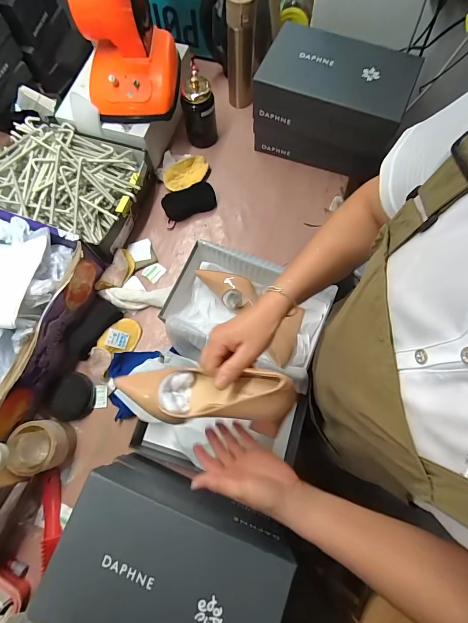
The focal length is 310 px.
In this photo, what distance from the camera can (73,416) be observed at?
62.7 centimetres

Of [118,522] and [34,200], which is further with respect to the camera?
[34,200]

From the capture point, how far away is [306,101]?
609mm

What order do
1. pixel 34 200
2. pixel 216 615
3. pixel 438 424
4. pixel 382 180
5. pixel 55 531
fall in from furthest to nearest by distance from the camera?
pixel 34 200
pixel 55 531
pixel 216 615
pixel 382 180
pixel 438 424

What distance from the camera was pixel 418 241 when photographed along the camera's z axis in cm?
26.4

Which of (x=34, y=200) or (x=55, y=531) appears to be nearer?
(x=55, y=531)

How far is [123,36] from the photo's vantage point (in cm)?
61.4

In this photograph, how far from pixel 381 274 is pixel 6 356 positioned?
590mm

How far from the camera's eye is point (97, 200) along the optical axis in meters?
0.675

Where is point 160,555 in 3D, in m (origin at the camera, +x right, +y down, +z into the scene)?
(-0.096, 0.316, 0.407)

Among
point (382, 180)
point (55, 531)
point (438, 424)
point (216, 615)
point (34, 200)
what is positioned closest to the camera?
point (438, 424)

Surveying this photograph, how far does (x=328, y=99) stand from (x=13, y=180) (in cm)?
67.9

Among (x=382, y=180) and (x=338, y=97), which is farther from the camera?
(x=338, y=97)

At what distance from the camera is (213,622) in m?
0.384

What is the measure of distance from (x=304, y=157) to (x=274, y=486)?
705mm

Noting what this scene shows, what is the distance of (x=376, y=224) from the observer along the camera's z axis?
395 mm

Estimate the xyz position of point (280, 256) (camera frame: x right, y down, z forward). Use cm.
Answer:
(10.9, -13.1, 74.0)

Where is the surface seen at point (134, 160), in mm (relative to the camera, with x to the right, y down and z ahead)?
(-230, -348, 719)

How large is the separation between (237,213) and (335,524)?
0.637 m

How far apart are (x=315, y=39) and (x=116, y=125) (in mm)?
451

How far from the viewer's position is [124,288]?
0.694 meters

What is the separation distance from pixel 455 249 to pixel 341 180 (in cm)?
60.5

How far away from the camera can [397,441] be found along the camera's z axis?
0.274 m
